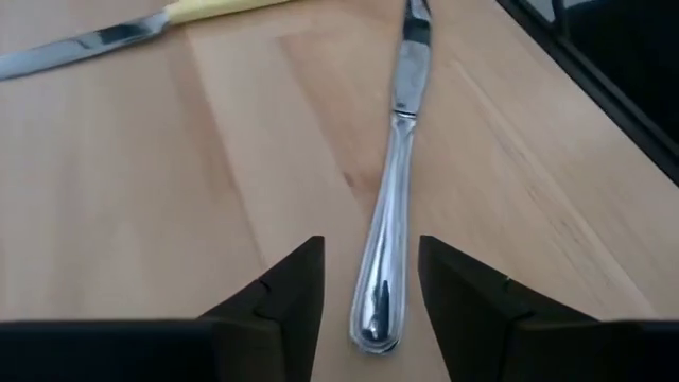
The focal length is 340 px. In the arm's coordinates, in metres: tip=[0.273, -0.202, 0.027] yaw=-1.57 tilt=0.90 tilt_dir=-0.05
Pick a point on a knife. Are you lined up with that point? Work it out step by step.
Knife: at (378, 307)
Where the gripper would land if lowered vertically: (363, 282)
Offset right in the image ≈ 0.005 m
Offset up in the image ≈ -0.009 m
Image right, in the arm's axes = (cos(yaw), sin(yaw)) = (cos(-1.57), sin(-1.57)) = (0.001, -1.000)
Image up, in the arm's axes = (-sin(yaw), cos(yaw)) = (1.000, 0.001)
Move = offset right × image right + offset up × image up = 0.005 × (0.001, -1.000) + (-0.009) × (1.000, 0.001) = (-0.009, -0.005) m
New position = tip + move = (0.273, -0.202) + (-0.009, -0.005) = (0.264, -0.207) m
Length of the move = √((-0.009)² + (-0.005)²) = 0.010 m
Lined up (within 0.02 m)? 0.010 < 0.02, so yes
